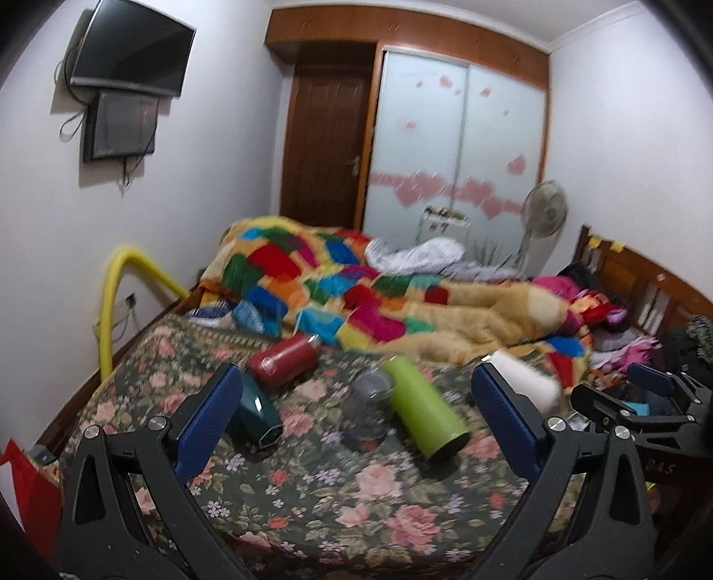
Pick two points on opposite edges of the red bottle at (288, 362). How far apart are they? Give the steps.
Physical size ≈ 5.8 cm
Opposite edges: (276, 344), (297, 376)
Apparent size = √((297 − 276)² + (376 − 344)²) = 38 px
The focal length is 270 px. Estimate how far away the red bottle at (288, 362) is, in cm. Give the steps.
Distance = focal length × physical size / apparent size = 270 × 5.8 / 38 = 41.2 cm
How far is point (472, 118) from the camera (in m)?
1.79
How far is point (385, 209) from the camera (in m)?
2.21
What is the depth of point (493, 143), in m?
1.85
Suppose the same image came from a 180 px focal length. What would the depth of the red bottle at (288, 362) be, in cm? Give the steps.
Distance = focal length × physical size / apparent size = 180 × 5.8 / 38 = 27.5 cm
